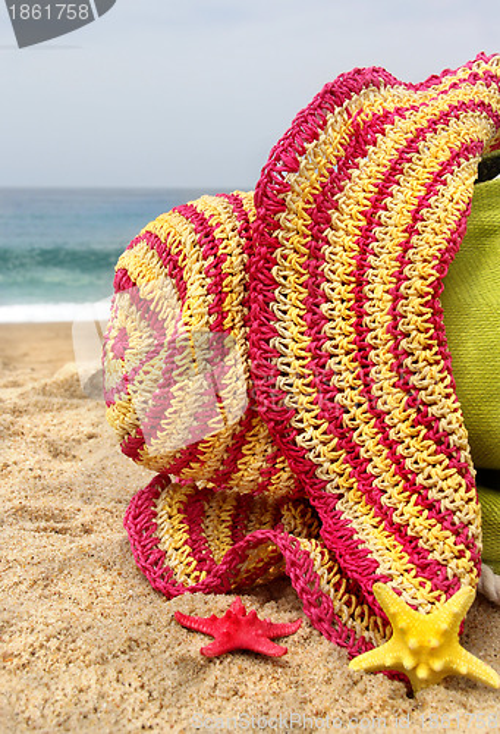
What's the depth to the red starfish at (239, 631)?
around 62.2 cm
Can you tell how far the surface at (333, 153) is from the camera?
around 65.9 cm
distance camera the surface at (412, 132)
around 68.1 cm
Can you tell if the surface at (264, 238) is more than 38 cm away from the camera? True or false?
true
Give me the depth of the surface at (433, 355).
around 62.1 cm
